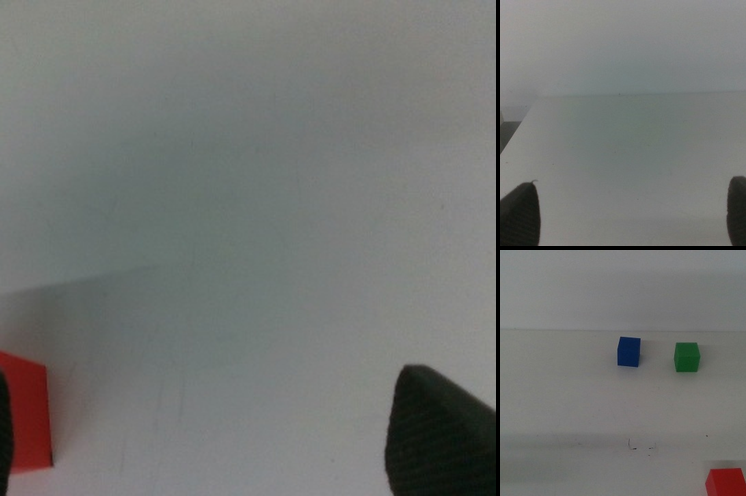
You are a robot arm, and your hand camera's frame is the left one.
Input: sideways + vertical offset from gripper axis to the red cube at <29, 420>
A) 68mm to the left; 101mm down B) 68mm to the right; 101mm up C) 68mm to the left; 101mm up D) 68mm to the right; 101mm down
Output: A
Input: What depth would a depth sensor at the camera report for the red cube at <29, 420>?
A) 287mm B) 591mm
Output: A
